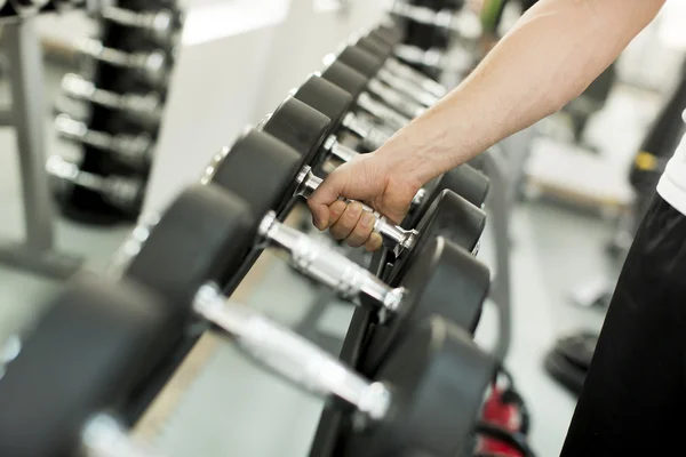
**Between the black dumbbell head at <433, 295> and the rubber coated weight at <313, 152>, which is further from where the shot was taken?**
The rubber coated weight.

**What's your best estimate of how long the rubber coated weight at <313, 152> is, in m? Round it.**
0.26 m.

